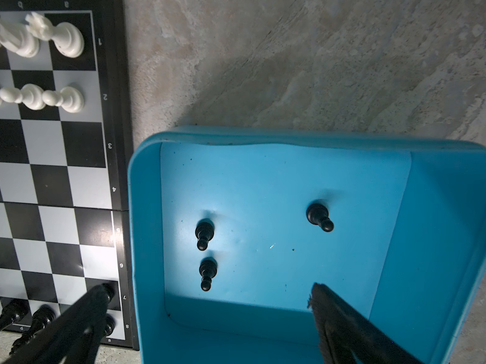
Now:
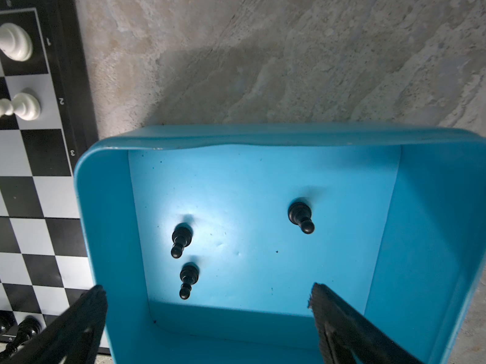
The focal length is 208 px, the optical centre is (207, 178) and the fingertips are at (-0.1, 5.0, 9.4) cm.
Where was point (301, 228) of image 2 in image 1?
[321, 227]
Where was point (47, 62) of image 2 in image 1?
[95, 60]
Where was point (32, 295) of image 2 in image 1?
[51, 283]
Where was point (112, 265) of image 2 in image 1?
[144, 254]
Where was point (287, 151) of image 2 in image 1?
[309, 156]
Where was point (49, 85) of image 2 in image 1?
[95, 81]
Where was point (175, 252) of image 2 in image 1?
[201, 245]
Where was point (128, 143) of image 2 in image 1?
[182, 138]
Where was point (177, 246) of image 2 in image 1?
[203, 239]
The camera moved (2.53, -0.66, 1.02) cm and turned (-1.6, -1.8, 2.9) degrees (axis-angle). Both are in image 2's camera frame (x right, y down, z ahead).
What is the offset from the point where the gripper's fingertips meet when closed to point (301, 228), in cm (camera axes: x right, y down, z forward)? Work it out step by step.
In image 1: (321, 227)
Lens distortion: small
Corrected for the turn = (321, 227) rotated by (1.6, 1.8, -2.9) degrees = (331, 216)
Disparity in x = 331 − 301 = 30 px
Pixels from centre = 331 − 207 = 124 px
Depth = (focal length × move right − pixels from centre × move ahead) ÷ disparity = (208 × 2.53 − 124 × 1.02) ÷ 30 = (526.24 − 126.48) ÷ 30 = 399.76 ÷ 30 = 13.3 cm
Right of the camera ≈ 6.0 cm
Down from the camera ≈ 3.0 cm
Offset = (right, down, depth) − fingertips = (6.0, 3.0, 13.3) − (-0.1, 5.0, 9.4) = (6.1, -2.0, 3.9) cm
Is that point where the fingertips would close? no
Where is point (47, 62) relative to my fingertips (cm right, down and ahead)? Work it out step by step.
In image 1: (95, 60)
Lens distortion: small
Corrected for the turn = (95, 60) rotated by (1.6, 1.8, -2.9) degrees = (96, 60)
Disparity in x = 96 − 47 = 49 px
Pixels from centre = 96 − 207 = -111 px
Depth = (focal length × move right − pixels from centre × move ahead) ÷ disparity = (208 × 2.53 − (-111) × 1.02) ÷ 49 = (526.24 − (-113.22)) ÷ 49 = 639.46 ÷ 49 = 13.1 cm
Right of the camera ≈ -10.2 cm
Down from the camera ≈ -6.9 cm
Offset = (right, down, depth) − fingertips = (-10.2, -6.9, 13.1) − (-0.1, 5.0, 9.4) = (-10.1, -11.9, 3.7) cm
Is that point where the fingertips would close? no
